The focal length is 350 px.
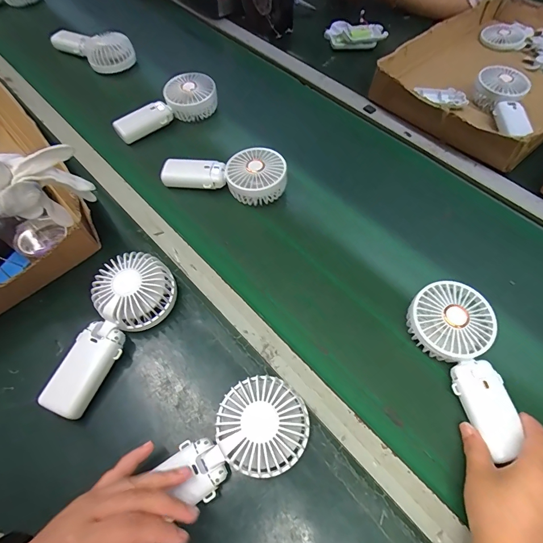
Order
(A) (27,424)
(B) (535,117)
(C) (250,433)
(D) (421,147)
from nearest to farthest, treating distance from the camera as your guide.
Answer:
(C) (250,433) < (A) (27,424) < (D) (421,147) < (B) (535,117)

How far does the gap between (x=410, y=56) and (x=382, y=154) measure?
312 millimetres

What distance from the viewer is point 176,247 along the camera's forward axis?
18.32 inches

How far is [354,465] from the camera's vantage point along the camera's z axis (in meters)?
0.333

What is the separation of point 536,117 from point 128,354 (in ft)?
2.674

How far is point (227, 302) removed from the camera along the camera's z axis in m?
0.426

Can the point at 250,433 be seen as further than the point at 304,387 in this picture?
No

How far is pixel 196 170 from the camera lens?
0.506 m

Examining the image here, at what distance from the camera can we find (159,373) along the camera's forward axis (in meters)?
0.375

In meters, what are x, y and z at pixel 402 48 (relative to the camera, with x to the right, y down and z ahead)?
(0.257, -0.438, 0.679)

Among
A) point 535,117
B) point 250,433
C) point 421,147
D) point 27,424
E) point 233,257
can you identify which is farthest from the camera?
point 535,117

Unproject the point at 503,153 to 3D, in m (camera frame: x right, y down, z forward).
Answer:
(0.356, -0.181, 0.530)

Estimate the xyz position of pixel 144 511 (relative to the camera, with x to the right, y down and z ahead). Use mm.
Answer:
(-94, 178, 256)

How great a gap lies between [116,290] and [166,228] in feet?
0.436

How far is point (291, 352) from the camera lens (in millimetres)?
394

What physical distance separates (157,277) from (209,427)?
16.8 centimetres

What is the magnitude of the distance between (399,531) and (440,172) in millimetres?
462

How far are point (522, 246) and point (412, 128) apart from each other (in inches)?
10.48

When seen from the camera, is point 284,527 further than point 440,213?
No

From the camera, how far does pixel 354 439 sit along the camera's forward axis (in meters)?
0.348

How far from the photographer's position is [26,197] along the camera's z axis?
337 mm

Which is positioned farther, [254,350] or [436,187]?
[436,187]

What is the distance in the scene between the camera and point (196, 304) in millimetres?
415
